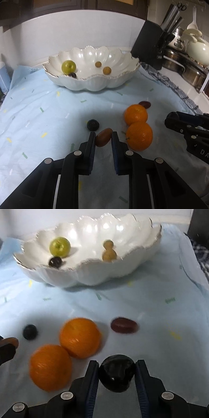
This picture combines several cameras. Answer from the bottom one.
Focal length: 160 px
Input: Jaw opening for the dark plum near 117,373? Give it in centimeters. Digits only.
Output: 2.5
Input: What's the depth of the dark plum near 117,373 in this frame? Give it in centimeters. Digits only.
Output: 10.9
